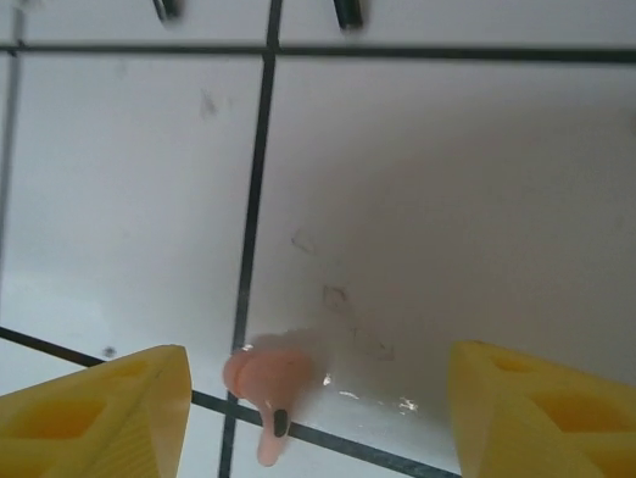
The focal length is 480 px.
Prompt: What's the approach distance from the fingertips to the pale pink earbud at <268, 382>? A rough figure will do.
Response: 0.02 metres

